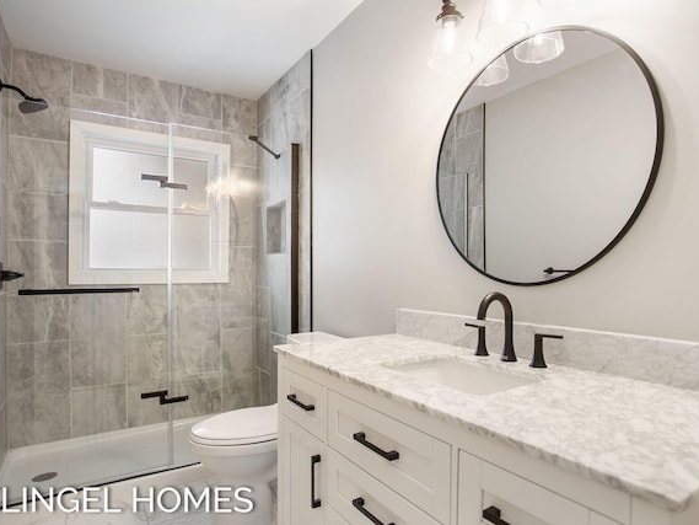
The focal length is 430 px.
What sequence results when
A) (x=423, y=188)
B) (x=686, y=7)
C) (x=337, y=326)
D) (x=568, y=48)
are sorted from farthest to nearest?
(x=337, y=326), (x=423, y=188), (x=568, y=48), (x=686, y=7)

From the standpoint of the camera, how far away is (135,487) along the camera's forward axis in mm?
2270

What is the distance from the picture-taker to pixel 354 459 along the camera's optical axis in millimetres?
1077

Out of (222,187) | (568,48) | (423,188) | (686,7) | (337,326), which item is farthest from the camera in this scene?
(222,187)

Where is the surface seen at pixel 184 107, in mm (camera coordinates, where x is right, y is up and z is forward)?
(-1204, 1134, 3152)

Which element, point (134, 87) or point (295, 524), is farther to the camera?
point (134, 87)

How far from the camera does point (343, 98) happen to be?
2.28 meters

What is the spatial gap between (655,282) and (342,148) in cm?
162

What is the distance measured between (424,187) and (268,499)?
1.53 meters

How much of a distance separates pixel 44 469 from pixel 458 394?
241cm

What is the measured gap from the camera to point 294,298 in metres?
2.67

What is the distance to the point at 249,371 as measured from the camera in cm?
290

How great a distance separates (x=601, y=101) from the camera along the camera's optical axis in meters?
1.15

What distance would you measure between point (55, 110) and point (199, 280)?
1232 mm

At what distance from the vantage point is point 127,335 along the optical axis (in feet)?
8.29

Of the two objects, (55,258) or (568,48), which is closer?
(568,48)

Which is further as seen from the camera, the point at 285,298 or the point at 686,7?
the point at 285,298

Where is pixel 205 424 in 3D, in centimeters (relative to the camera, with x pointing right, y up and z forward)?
(-65, -73, 194)

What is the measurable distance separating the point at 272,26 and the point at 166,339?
6.25ft

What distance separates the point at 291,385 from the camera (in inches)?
55.7

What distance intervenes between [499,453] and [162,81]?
10.7 feet

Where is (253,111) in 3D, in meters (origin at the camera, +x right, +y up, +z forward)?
(-0.76, 1.20, 3.41)

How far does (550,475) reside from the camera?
64 cm
